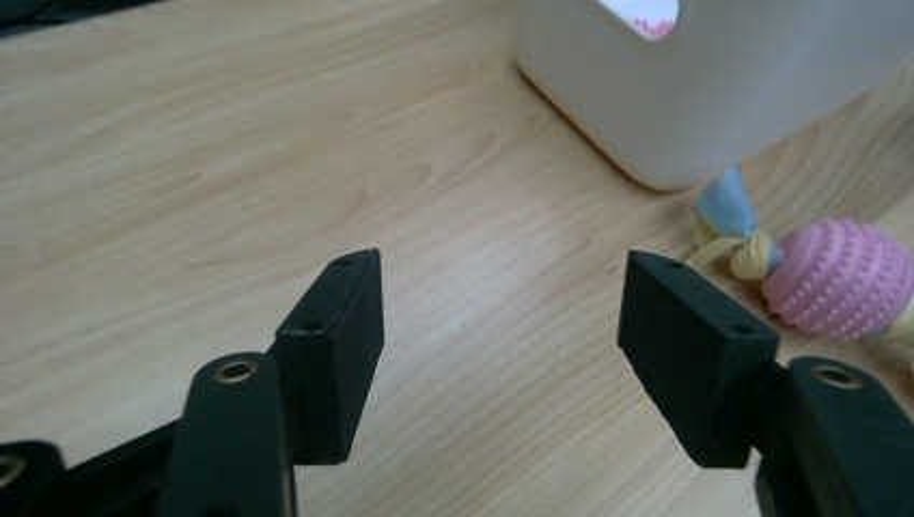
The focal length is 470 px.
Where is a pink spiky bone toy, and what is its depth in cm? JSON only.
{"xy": [835, 272], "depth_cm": 20.8}
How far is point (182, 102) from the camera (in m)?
0.295
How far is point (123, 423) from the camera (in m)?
0.196
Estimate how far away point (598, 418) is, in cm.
21.4
